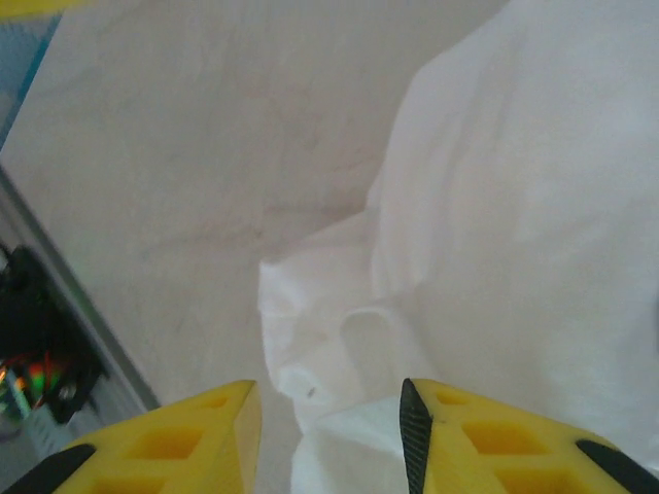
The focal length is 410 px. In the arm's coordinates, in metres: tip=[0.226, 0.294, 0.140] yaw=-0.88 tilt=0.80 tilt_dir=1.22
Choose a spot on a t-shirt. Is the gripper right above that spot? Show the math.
T-shirt: pixel (495, 226)
Where the gripper would land: (445, 364)
Offset right in the picture ~ 0.028 m
Offset up in the picture ~ 0.067 m
Picture right, in the arm's axes = (cos(yaw), sin(yaw)) = (cos(-0.88), sin(-0.88)) = (0.637, -0.771)
Picture up, in the arm's axes = (-sin(yaw), cos(yaw)) = (0.771, 0.637)
Move = offset right * picture right + offset up * picture up = 0.028 * (0.637, -0.771) + 0.067 * (0.771, 0.637) = (0.069, 0.021) m
New position = tip + move = (0.226, 0.294) + (0.069, 0.021) = (0.295, 0.315) m
Distance to move = sqrt(0.069**2 + 0.021**2) = 0.072 m
Lined up (within 0.02 m)? 0.072 >= 0.02, so no
